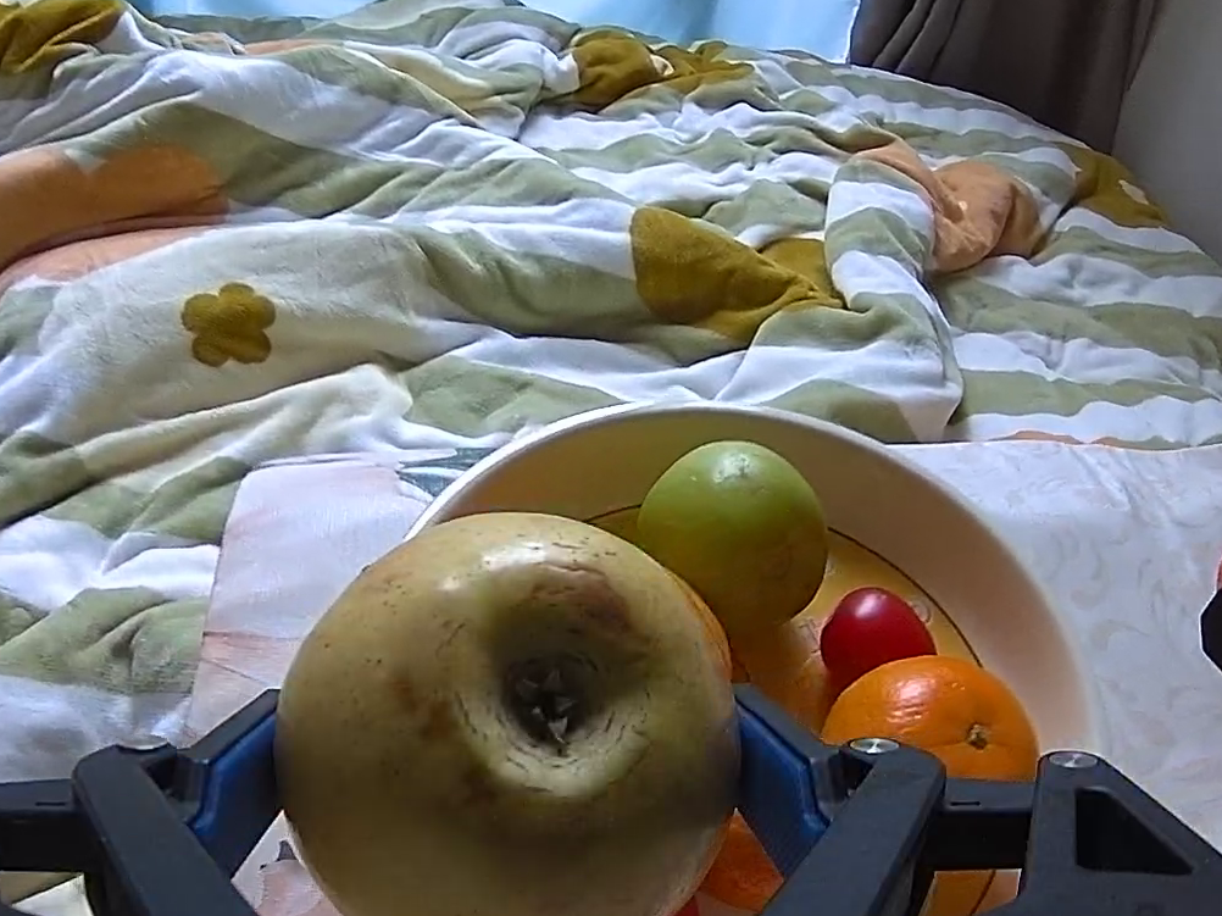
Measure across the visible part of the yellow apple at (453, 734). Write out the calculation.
Actual size ≈ 6.1 cm
Edge pixels: (277, 734), (736, 734)
Size in pixels = 736 - 277 = 459 px
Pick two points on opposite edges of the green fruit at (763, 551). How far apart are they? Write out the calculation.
Actual size ≈ 5.1 cm
Edge pixels: (673, 465), (812, 598)
Size in pixels = √((812 - 673)² + (598 - 465)²) = 192 px
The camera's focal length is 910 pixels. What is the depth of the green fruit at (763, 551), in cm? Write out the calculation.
Depth = focal length × actual size / size in pixels = 910 × 5.1 / 192 = 24.2 cm
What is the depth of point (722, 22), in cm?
129.3
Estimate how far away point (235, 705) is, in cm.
22.7
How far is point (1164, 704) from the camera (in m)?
0.240
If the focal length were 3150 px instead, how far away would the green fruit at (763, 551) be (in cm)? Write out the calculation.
Depth = focal length × actual size / size in pixels = 3150 × 5.1 / 192 = 83.7 cm
